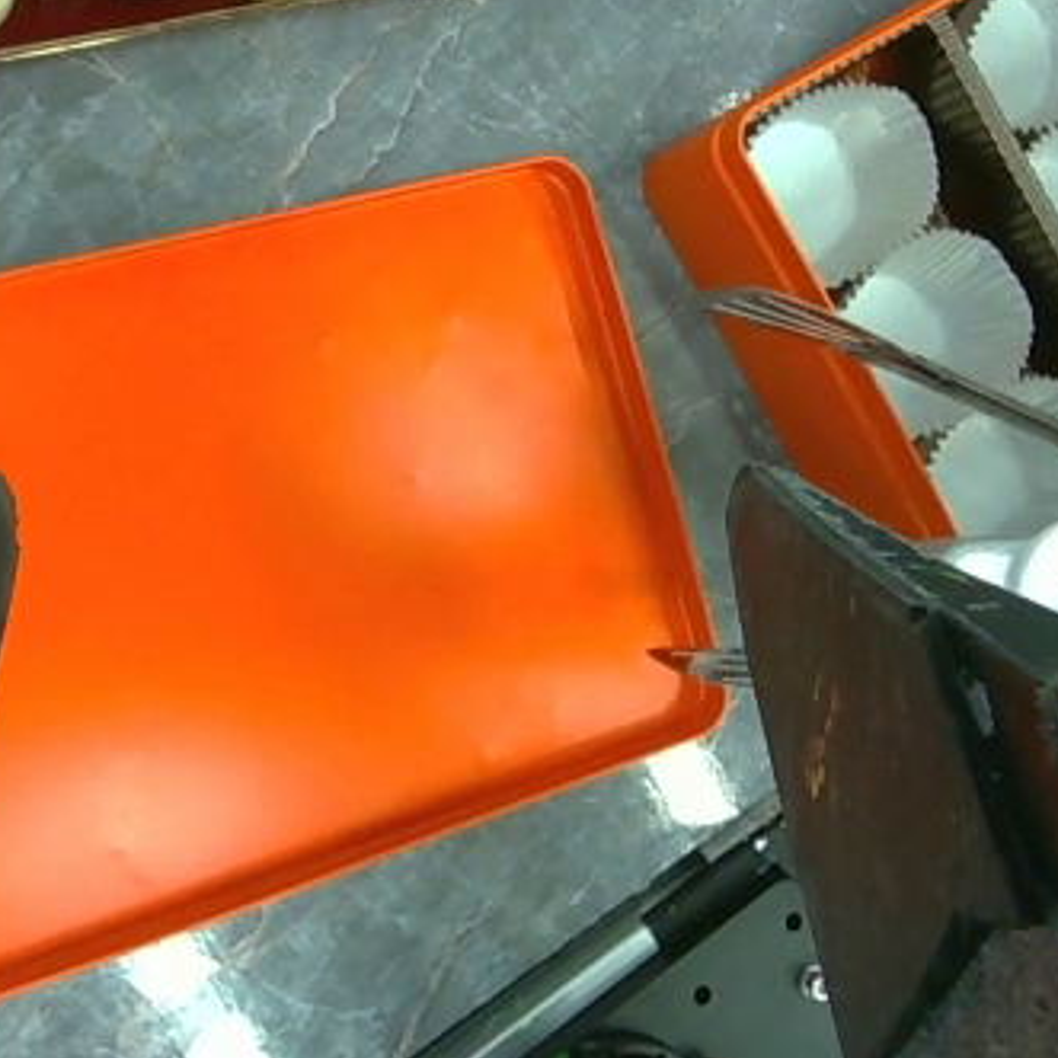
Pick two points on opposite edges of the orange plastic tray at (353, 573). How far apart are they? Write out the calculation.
True size: about 20.5 cm
Edge pixels: (54, 263), (229, 911)
Size in the image = sqrt((229 - 54)^2 + (911 - 263)^2) = 671 px
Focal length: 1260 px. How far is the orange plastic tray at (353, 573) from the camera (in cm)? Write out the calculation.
Distance = focal length * true size / size in the image = 1260 * 20.5 / 671 = 38.5 cm
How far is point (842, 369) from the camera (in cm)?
40.0
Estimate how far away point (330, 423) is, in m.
0.407
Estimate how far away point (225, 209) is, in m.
0.407
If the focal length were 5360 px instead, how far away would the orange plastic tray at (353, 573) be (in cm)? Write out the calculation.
Distance = focal length * true size / size in the image = 5360 * 20.5 / 671 = 163.8 cm
